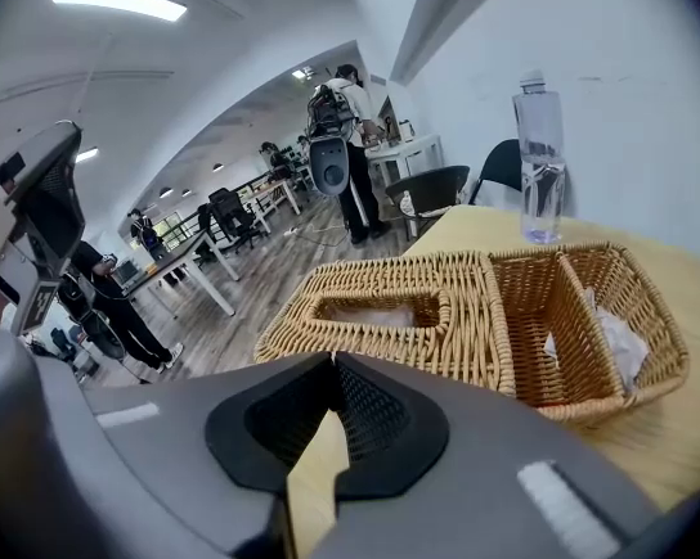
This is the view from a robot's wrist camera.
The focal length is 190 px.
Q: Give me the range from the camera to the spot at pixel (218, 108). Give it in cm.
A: roughly 177.9 centimeters
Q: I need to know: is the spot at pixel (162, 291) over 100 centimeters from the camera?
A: yep
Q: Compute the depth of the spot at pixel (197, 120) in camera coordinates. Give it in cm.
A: roughly 185.6 centimeters
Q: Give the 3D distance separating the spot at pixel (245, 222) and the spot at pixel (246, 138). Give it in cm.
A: roughly 276.4 centimeters
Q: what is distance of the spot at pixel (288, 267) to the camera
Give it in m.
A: roughly 1.969 meters
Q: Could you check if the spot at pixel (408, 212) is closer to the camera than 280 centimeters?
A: yep
